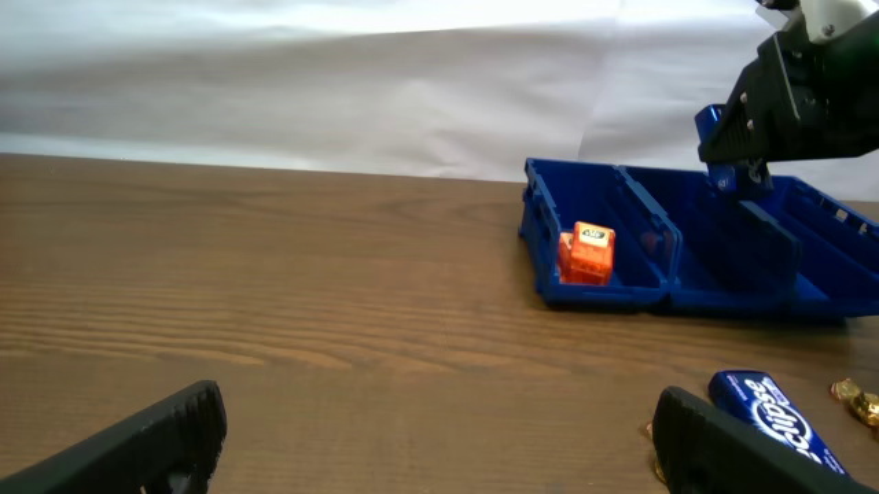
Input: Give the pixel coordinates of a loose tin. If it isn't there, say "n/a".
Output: (x=769, y=417)
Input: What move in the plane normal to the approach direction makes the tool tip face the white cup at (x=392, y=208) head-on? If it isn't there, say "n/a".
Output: n/a
